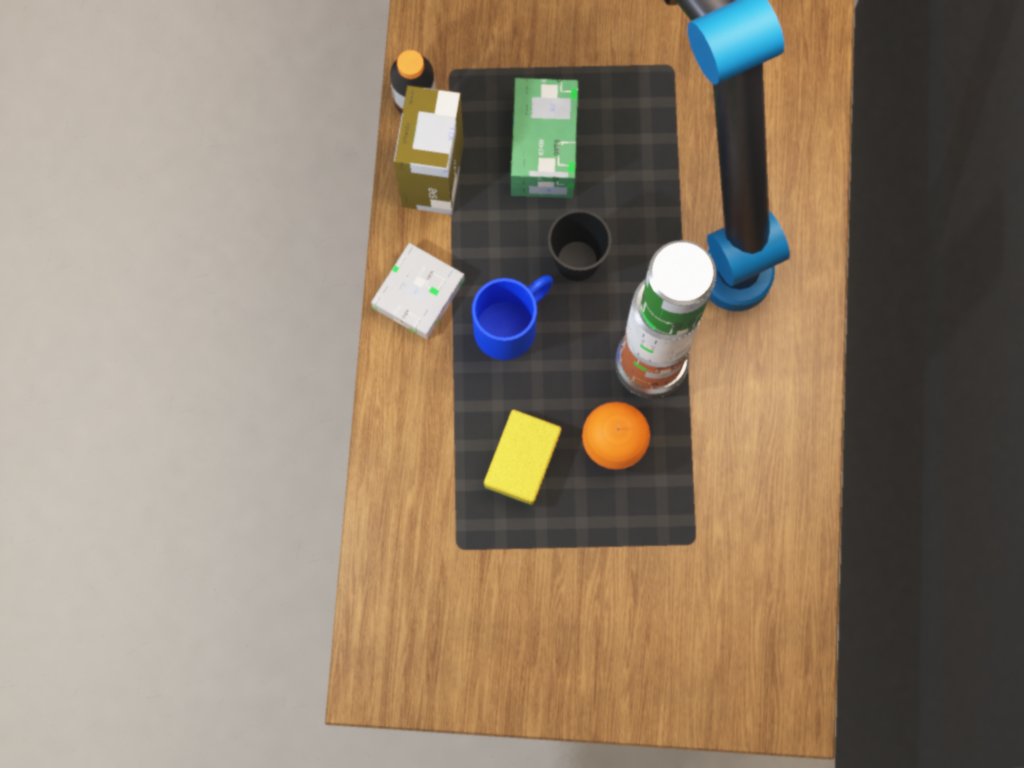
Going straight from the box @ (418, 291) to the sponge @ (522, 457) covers 0.23 m.
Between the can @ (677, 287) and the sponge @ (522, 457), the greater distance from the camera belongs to the sponge.
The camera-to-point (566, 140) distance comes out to 2.12 m.
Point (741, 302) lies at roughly 2.12 m from the camera.
